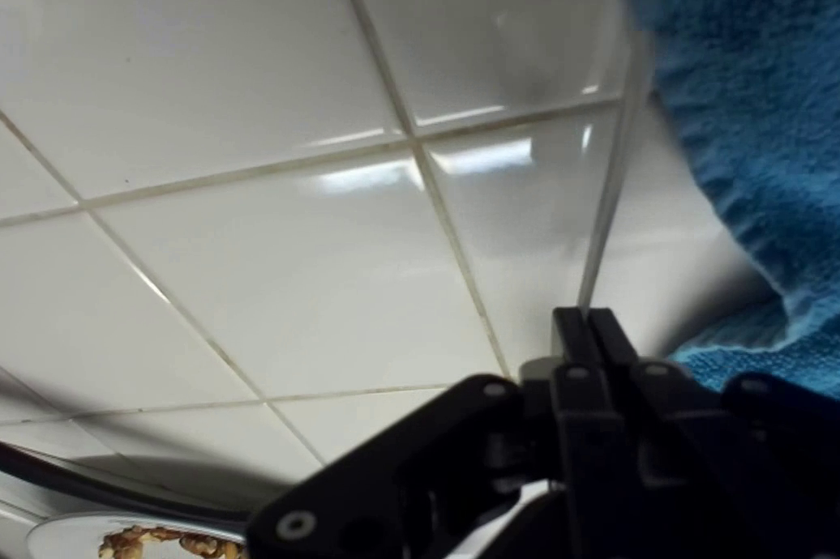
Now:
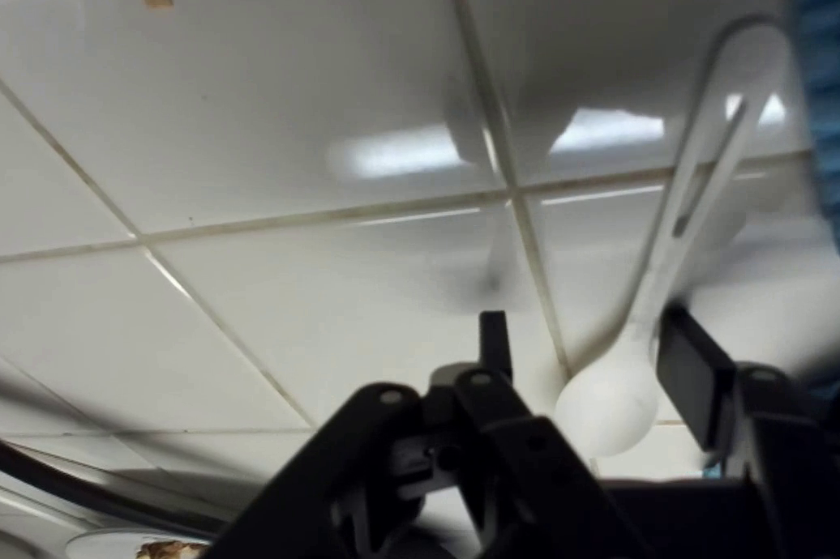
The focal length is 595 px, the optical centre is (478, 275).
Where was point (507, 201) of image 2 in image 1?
[408, 151]
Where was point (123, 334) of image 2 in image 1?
[73, 306]
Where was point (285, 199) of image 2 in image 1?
[210, 158]
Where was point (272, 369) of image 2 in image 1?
[216, 337]
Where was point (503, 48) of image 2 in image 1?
[381, 3]
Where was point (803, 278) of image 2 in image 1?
[675, 214]
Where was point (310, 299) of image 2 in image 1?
[244, 259]
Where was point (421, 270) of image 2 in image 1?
[341, 223]
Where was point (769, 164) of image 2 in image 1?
[624, 104]
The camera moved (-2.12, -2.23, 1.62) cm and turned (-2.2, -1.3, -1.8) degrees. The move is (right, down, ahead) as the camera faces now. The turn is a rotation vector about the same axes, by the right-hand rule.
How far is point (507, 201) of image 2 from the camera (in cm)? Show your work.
In image 1: (408, 151)
Lens distortion: small
Without the rotation = (408, 151) rotated by (2.2, 1.3, 1.8) degrees = (425, 125)
Disparity in x = 425 - 507 = -82 px
Pixels from centre = 425 - 478 = -53 px
Depth = (focal length * move right - pixels from centre * move ahead) / disparity = (595 * (-2.12) - (-53) * 1.62) / (-82) = (-1261.4 - (-85.86)) / (-82) = -1175.54 / (-82) = 14.3 cm
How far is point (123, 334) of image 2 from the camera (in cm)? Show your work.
In image 1: (73, 306)
Lens distortion: small
Without the rotation = (73, 306) rotated by (2.2, 1.3, 1.8) degrees = (92, 271)
Disparity in y = 271 - 334 = -63 px
Pixels from centre = 271 - 275 = -4 px
Depth = (focal length * move down - pixels from centre * move ahead) / disparity = (595 * (-2.23) - (-4) * 1.62) / (-63) = (-1326.85 - (-6.48)) / (-63) = -1320.37 / (-63) = 21.0 cm
